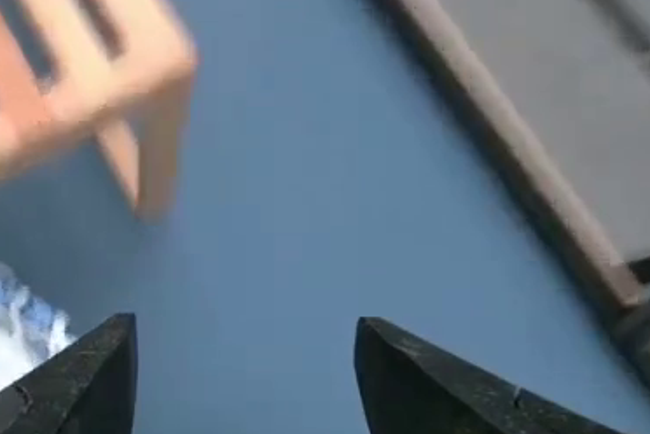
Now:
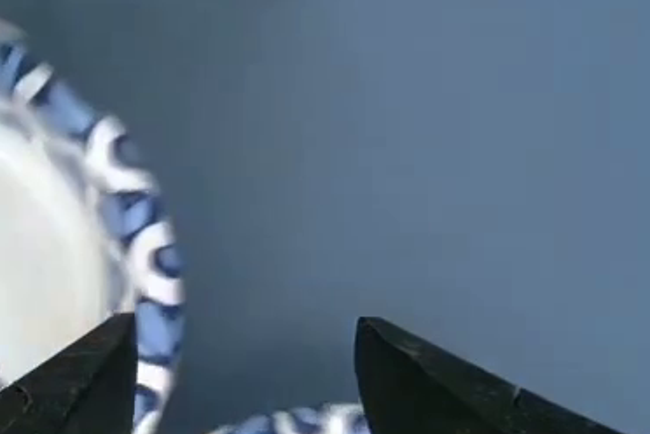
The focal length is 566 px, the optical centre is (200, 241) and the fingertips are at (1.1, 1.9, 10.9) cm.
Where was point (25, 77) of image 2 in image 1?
[17, 296]
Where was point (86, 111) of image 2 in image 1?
[51, 312]
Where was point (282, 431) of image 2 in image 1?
out of view
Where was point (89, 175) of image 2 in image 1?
[51, 350]
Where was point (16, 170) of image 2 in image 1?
out of view
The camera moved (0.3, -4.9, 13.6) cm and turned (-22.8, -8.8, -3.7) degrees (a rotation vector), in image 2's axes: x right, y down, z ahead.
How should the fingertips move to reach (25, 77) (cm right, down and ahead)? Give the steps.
Match in image 1: (17, 296)
Lens distortion: small
Corrected for the turn = (17, 296) rotated by (22.8, 8.8, 3.7) degrees = (108, 58)
Shift in x = 108 - 25 = 83 px
Pixels from centre = 108 - 200 = -92 px
Depth = (focal length · move right - pixels from centre · move ahead) / shift = (566 · 0.3 - (-92) · 13.6) / 83 = (169.8 - (-1251.2)) / 83 = 1421 / 83 = 17.1 cm
Right of the camera = (x - centre x) · depth / focal length = (25 - 200) · 17.1 / 566 = -5.3 cm
Down from the camera = (y - centre y) · depth / focal length = (77 - 241) · 17.1 / 566 = -5.0 cm
Offset = (right, down, depth) - fingertips = (-5.3, -5.0, 17.1) - (1.1, 1.9, 10.9) = (-6.4, -6.9, 6.2) cm
If I closed now, would that point be between the fingertips? no
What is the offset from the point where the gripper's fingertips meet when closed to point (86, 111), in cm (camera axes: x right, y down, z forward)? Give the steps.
Match in image 1: (51, 312)
Lens distortion: small
Corrected for the turn = (51, 312) rotated by (22.8, 8.8, 3.7) degrees = (142, 76)
Shift in x = 142 - 86 = 56 px
Pixels from centre = 142 - 200 = -58 px
Depth = (focal length · move right - pixels from centre · move ahead) / shift = (566 · 0.3 - (-58) · 13.6) / 56 = (169.8 - (-788.8)) / 56 = 958.6 / 56 = 17.1 cm
Right of the camera = (x - centre x) · depth / focal length = (86 - 200) · 17.1 / 566 = -3.4 cm
Down from the camera = (y - centre y) · depth / focal length = (111 - 241) · 17.1 / 566 = -3.9 cm
Offset = (right, down, depth) - fingertips = (-3.4, -3.9, 17.1) - (1.1, 1.9, 10.9) = (-4.5, -5.8, 6.2) cm
If I closed now, would that point be between the fingertips? no
